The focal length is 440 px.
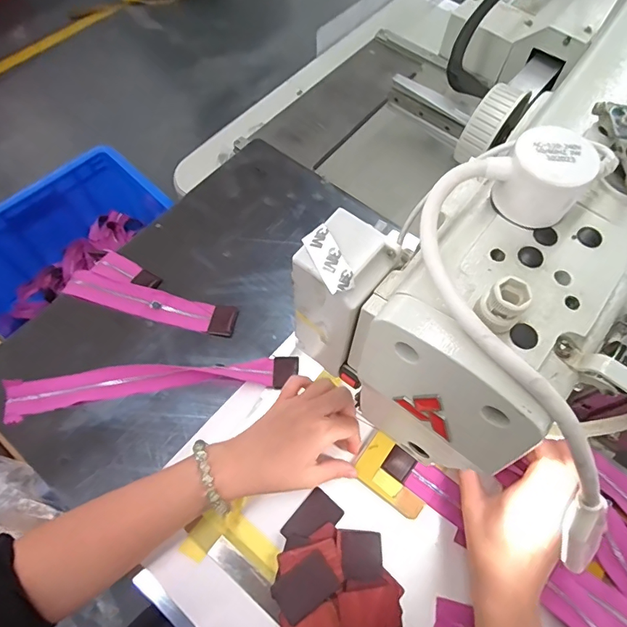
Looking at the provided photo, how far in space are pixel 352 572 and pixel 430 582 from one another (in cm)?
7.2

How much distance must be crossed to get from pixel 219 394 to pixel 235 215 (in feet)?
0.742

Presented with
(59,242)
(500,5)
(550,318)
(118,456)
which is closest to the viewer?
(550,318)

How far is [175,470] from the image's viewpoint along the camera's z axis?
366mm

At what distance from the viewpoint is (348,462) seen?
0.410 m

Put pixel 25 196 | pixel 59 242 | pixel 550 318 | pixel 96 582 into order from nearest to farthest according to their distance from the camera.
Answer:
pixel 550 318 → pixel 96 582 → pixel 25 196 → pixel 59 242

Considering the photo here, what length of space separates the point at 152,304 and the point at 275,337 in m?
0.141

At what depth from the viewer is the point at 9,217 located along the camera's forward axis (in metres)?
0.787

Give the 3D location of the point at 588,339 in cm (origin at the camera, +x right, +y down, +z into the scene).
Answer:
(13.0, 1.3, 20.9)

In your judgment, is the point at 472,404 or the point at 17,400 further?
the point at 17,400

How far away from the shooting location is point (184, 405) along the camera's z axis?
0.447m

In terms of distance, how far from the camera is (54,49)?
194.7 cm

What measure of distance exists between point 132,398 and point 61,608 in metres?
0.181

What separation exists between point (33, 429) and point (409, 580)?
0.382 metres

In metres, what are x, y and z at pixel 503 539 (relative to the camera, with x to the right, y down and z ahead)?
(0.145, 0.173, 0.337)

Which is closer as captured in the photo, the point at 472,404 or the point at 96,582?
the point at 472,404

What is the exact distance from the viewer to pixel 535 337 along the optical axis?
0.666 feet

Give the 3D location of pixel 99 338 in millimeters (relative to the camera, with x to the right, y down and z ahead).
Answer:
(-235, 27, 481)

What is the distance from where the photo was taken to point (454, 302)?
0.199 metres

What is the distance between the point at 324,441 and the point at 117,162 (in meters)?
0.754

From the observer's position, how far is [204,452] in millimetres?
359

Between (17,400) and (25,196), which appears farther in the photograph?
(25,196)

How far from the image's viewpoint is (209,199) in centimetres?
55.3
